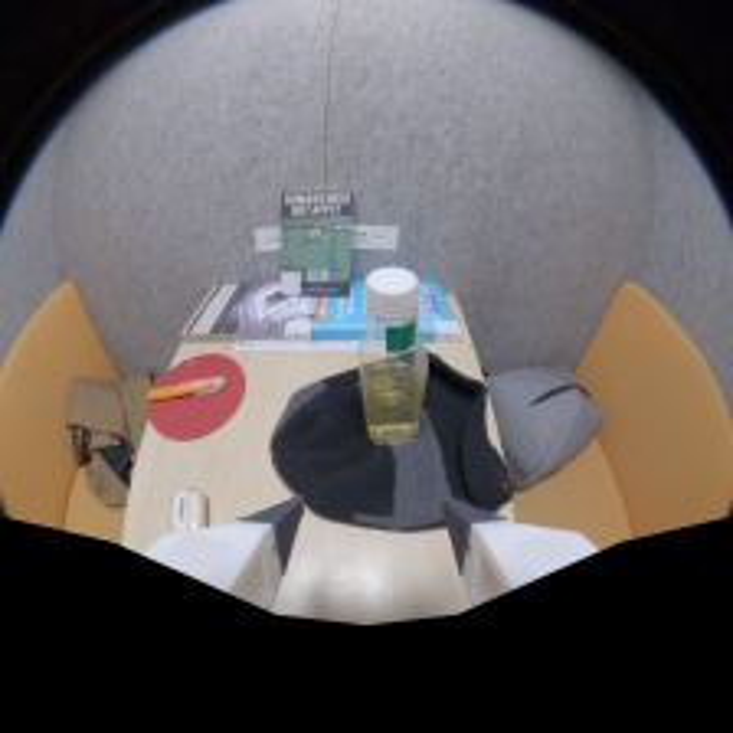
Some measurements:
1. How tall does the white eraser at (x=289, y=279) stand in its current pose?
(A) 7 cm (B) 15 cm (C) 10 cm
A
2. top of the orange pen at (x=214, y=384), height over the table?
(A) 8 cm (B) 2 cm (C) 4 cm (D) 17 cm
B
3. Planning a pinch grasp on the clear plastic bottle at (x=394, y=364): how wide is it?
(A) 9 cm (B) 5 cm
B
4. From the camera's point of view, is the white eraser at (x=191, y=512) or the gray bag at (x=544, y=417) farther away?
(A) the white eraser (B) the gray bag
B
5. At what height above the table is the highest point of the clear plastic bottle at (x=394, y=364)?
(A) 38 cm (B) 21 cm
B
